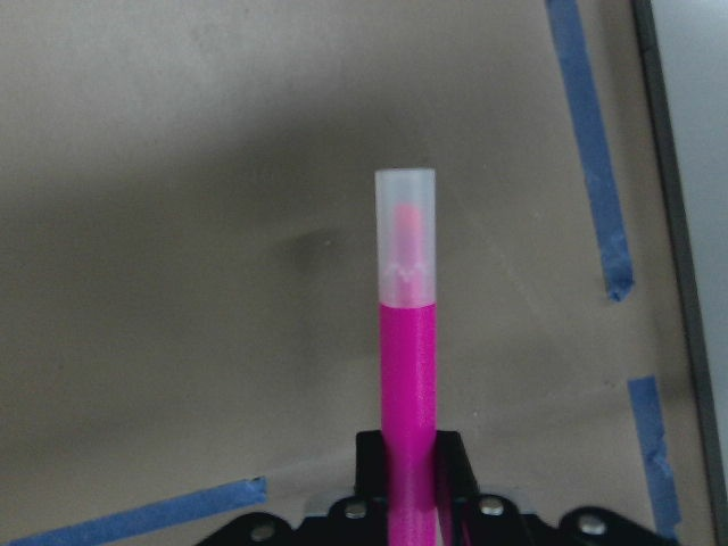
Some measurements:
<question>Is pixel 322,485 located more distant from the camera compared to pixel 394,379?</question>
<answer>yes</answer>
<question>What distance is pixel 25,512 from the camera at? No need to be exact.</question>
<answer>183mm</answer>
<question>Length of the straight line joining pixel 509,245 and pixel 394,379? No need to be exact.</question>
<answer>65mm</answer>
